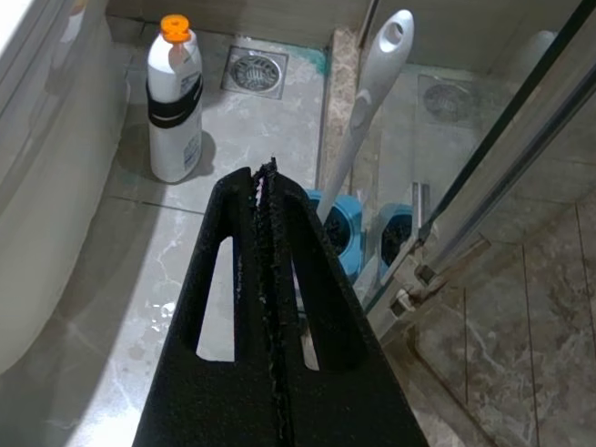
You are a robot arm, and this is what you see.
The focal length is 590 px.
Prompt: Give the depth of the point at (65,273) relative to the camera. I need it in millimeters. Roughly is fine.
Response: 725 millimetres

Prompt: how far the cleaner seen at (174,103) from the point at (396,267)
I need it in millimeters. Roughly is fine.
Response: 342 millimetres

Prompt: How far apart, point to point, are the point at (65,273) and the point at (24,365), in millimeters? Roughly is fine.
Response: 126 millimetres

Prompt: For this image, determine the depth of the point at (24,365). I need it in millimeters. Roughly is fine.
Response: 669 millimetres

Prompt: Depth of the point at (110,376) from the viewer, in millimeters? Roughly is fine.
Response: 686 millimetres

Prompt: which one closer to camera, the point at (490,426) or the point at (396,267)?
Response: the point at (396,267)

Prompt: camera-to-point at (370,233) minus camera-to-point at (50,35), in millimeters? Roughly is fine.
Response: 182 millimetres

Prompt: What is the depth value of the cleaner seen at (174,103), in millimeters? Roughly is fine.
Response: 685 millimetres

